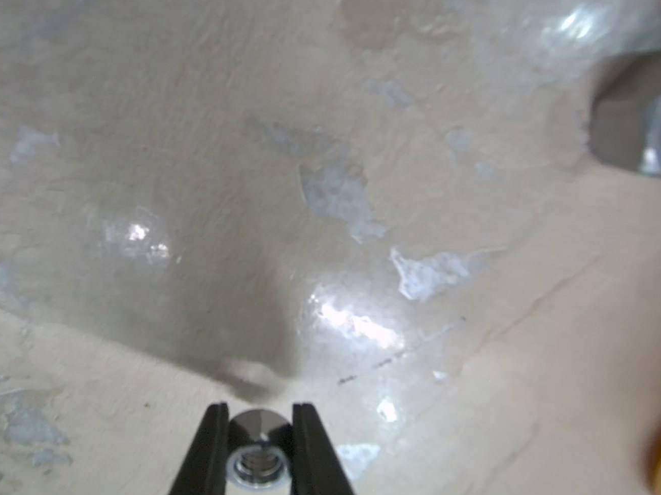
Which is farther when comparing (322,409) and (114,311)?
(322,409)

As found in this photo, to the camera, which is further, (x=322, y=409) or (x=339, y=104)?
(x=322, y=409)

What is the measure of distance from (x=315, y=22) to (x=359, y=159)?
0.097 feet

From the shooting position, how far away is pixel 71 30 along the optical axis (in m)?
0.060

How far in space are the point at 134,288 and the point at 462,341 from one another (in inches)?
3.77

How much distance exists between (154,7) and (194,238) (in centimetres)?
4.9

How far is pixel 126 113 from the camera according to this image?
0.226 ft

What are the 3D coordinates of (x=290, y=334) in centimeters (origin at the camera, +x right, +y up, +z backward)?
(-1.3, -2.3, -10.0)

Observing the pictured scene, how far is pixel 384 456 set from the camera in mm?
126

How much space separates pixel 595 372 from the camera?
0.409 ft

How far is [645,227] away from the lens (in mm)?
106

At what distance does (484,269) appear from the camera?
10.2 cm

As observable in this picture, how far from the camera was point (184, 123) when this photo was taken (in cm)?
7.2

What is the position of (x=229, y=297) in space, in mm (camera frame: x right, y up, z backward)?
(-29, -13, -92)

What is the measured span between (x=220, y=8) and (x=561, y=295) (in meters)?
0.113

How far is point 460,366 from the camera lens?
11.5 centimetres

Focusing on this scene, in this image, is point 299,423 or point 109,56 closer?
point 109,56

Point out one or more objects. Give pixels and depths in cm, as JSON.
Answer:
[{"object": "desktop", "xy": [107, 144], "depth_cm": 7.0}, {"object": "small nut", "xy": [258, 465], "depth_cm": 9.0}]
